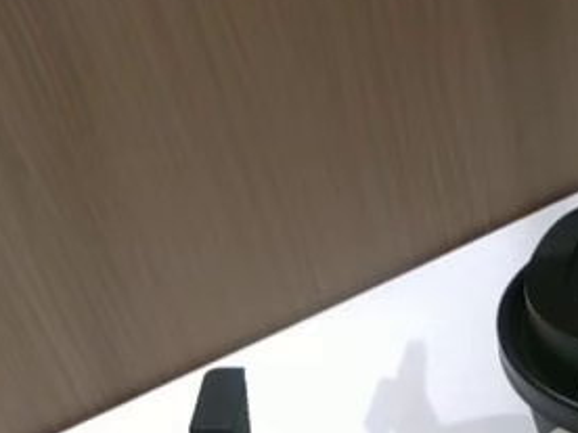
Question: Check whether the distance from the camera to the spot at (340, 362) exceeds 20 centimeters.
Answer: yes

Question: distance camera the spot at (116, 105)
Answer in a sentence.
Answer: The depth is 33.9 centimeters.

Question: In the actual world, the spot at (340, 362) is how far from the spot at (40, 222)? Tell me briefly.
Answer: Approximately 14.5 centimeters.

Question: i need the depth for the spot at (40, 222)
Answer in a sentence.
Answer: The spot at (40, 222) sits about 34.9 centimeters away.

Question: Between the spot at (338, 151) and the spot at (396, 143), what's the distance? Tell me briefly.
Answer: Just about 3.0 centimeters.

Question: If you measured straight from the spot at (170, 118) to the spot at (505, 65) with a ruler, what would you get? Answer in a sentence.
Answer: They're about 16.0 centimeters apart.

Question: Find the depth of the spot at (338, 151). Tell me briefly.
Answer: 37.9 centimeters.

